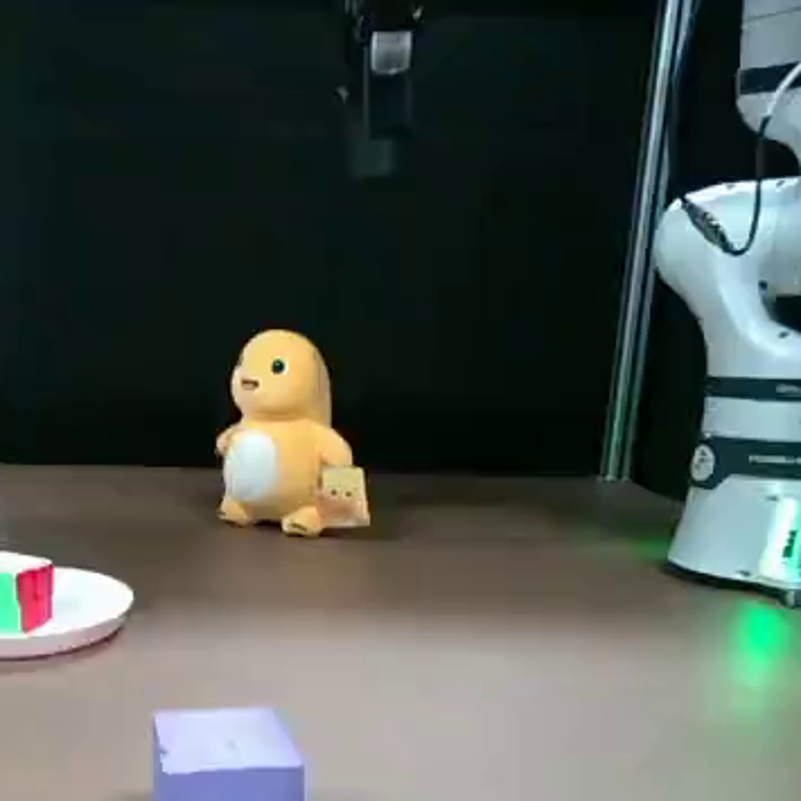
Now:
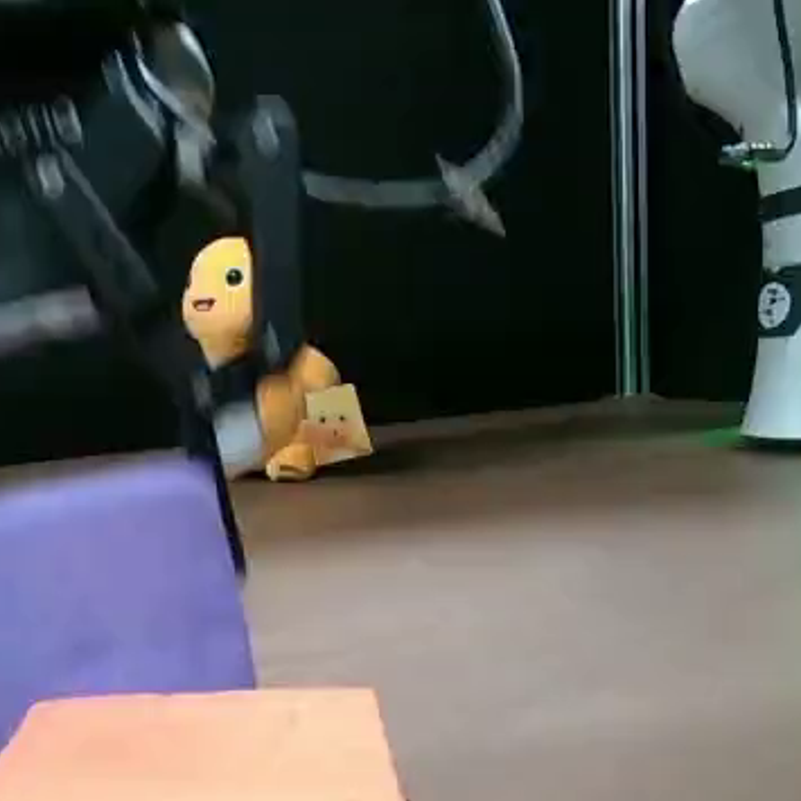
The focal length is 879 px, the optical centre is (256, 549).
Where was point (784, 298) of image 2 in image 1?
[710, 460]
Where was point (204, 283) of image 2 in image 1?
[253, 365]
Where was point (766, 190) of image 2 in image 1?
[711, 372]
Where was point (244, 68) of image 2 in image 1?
[314, 149]
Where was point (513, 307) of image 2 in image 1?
[519, 388]
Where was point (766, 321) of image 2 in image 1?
[695, 474]
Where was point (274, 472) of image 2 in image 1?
[287, 527]
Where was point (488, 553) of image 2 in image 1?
[433, 647]
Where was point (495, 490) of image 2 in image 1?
[458, 580]
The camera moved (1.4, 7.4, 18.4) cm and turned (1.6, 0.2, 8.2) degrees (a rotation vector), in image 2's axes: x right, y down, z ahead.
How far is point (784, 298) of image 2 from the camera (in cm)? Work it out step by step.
Same point in image 1: (710, 460)
Lens distortion: small
Corrected for the turn = (710, 460) rotated by (-1.6, -0.2, -8.2) degrees = (689, 422)
Shift in y = 422 - 298 = 124 px
Pixels from centre = 422 - 549 = -127 px
Depth = (focal length · move down - pixels from centre · move ahead) / shift = (879 · 7.4 - (-127) · 18.4) / 124 = (6504.6 - (-2336.8)) / 124 = 8841.4 / 124 = 71.3 cm
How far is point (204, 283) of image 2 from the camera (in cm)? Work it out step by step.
Same point in image 1: (253, 365)
Lens distortion: small
Corrected for the turn = (253, 365) rotated by (-1.6, -0.2, -8.2) degrees = (226, 393)
Shift in y = 393 - 283 = 110 px
Pixels from centre = 393 - 549 = -156 px
Depth = (focal length · move down - pixels from centre · move ahead) / shift = (879 · 7.4 - (-156) · 18.4) / 110 = (6504.6 - (-2870.4)) / 110 = 9375 / 110 = 85.2 cm
